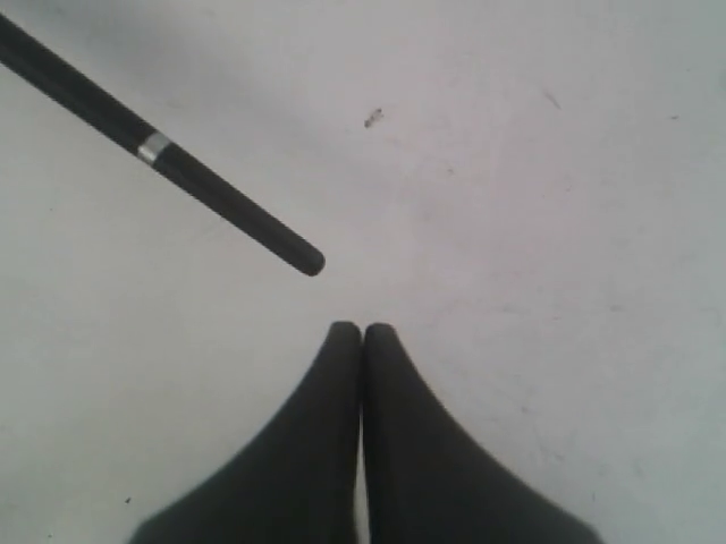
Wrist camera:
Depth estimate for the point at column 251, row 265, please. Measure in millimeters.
Approximately 205 mm.
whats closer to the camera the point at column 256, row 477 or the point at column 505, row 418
The point at column 256, row 477.
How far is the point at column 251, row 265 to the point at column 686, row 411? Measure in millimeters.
Approximately 180 mm.
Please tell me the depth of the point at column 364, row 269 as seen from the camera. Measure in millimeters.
Approximately 206 mm.
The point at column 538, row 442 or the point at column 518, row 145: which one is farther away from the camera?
The point at column 538, row 442.
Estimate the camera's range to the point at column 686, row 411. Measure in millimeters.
Approximately 224 mm.
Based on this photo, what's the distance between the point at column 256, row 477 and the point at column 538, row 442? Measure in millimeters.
Approximately 185 mm.
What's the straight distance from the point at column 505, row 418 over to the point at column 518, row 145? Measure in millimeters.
Approximately 108 mm.
